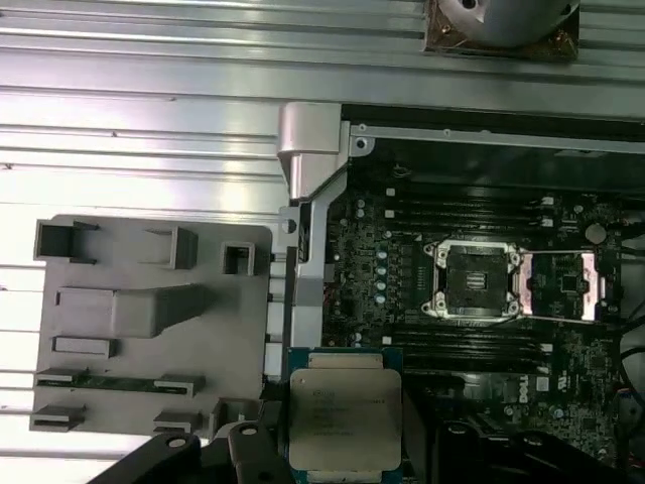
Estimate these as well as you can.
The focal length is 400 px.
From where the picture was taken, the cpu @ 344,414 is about 0.151m away.
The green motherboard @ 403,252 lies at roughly 0.376m from the camera.
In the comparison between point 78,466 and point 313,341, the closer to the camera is point 313,341.
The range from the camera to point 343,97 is 0.405m.
